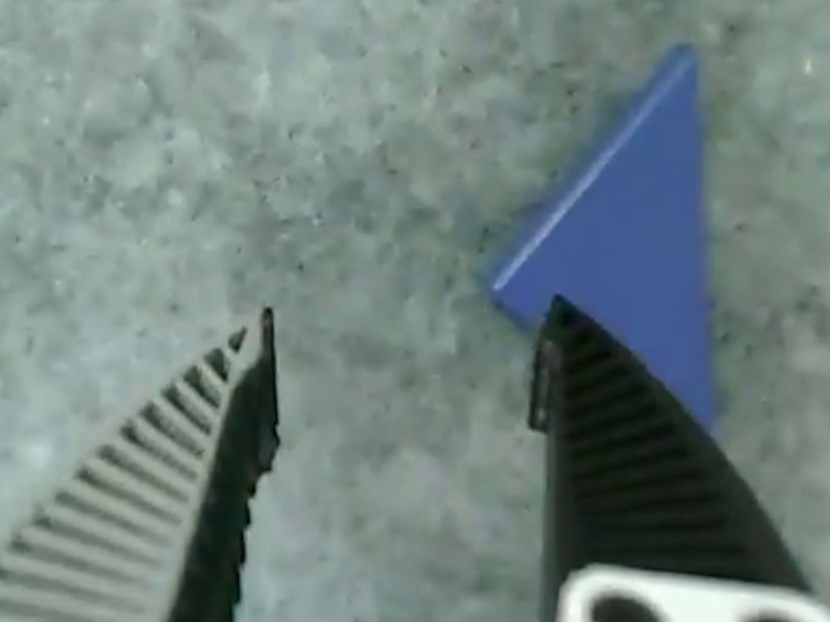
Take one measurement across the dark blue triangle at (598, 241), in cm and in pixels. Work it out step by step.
Physical span ≈ 3.0 cm
Opposite edges: (507, 247), (704, 236)
Apparent span = √((704 - 507)² + (247 - 236)²) = 197 px
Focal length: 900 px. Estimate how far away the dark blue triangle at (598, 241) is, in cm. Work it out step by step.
Depth = focal length · physical span / apparent span = 900 · 3.0 / 197 = 13.7 cm
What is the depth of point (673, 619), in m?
0.073
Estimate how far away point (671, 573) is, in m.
0.081
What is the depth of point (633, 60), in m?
0.145
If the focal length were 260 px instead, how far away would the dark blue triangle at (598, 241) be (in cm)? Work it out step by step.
Depth = focal length · physical span / apparent span = 260 · 3.0 / 197 = 4.0 cm
